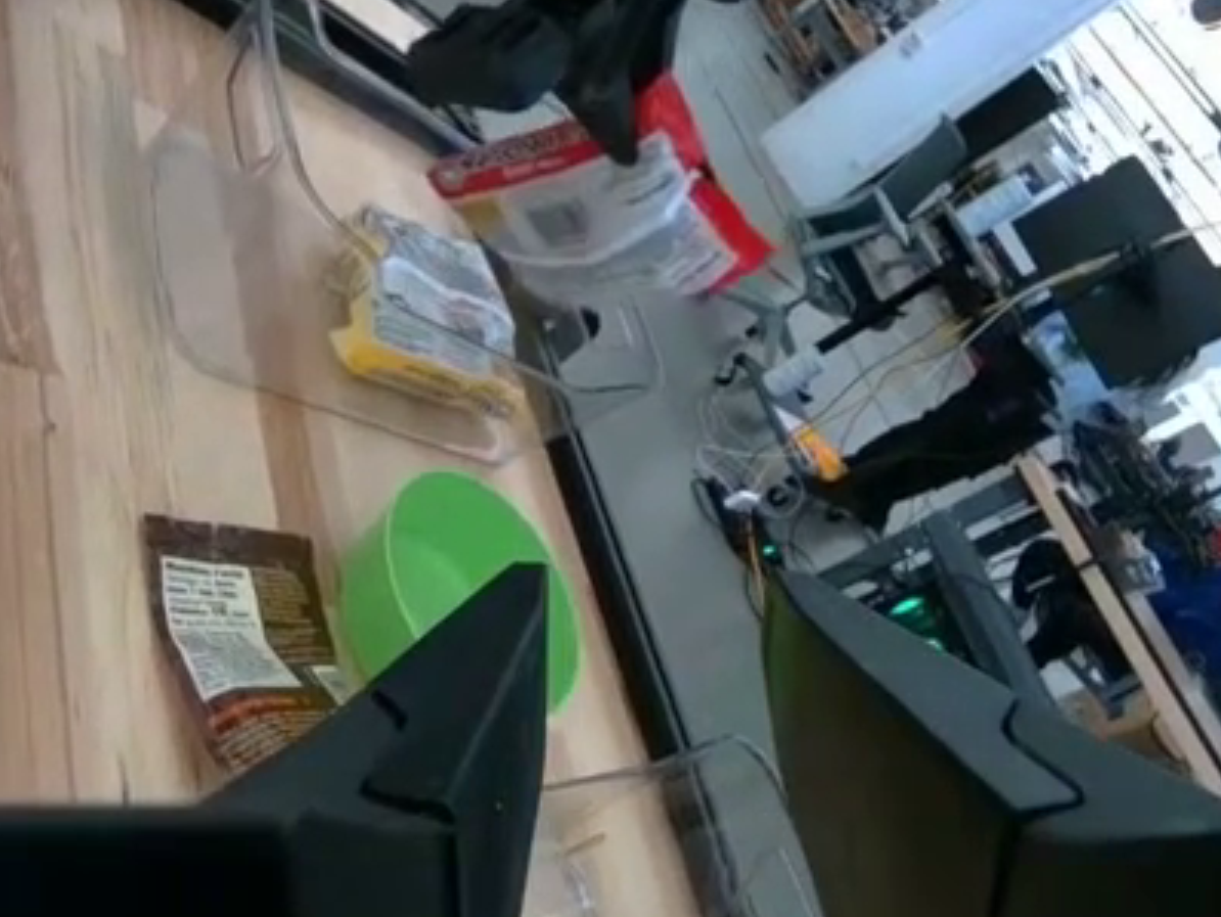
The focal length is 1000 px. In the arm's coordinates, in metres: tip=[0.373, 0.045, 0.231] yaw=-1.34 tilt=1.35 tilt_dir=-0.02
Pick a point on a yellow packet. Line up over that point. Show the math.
Yellow packet: pixel (421, 314)
Going straight down, the gripper lands: below the picture
Gap right in the picture ~ 0.064 m
Gap up in the picture ~ 0.307 m
Picture right, in the arm's axes = (cos(yaw), sin(yaw)) = (cos(-1.34), sin(-1.34)) = (0.229, -0.973)
Picture up, in the arm's axes = (-sin(yaw), cos(yaw)) = (0.973, 0.229)
Move = gap right * picture right + gap up * picture up = 0.064 * (0.229, -0.973) + 0.307 * (0.973, 0.229) = (0.313, 0.008) m
Target = tip + move = (0.373, 0.045) + (0.313, 0.008) = (0.686, 0.053) m
Length of the move = sqrt(0.313**2 + 0.008**2) = 0.313 m
Lined up to begin with (within 0.02 m)? 0.313 >= 0.02, so no
